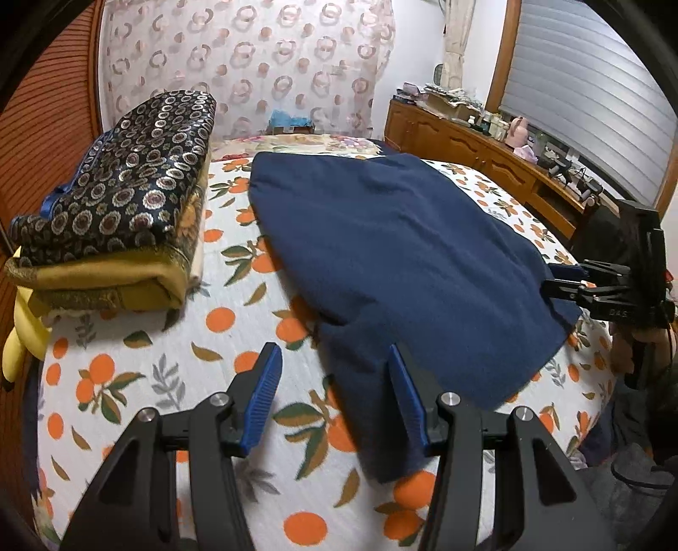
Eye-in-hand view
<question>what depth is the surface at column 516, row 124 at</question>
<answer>1.125m</answer>
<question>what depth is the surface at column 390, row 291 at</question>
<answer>0.167m</answer>
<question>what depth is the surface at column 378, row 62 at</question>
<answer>1.548m</answer>
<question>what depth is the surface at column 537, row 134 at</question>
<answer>1.055m</answer>
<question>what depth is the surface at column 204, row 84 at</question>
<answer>1.284m</answer>
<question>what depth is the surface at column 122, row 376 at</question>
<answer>0.116m</answer>
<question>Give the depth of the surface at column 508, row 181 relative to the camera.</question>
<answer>1.114m</answer>
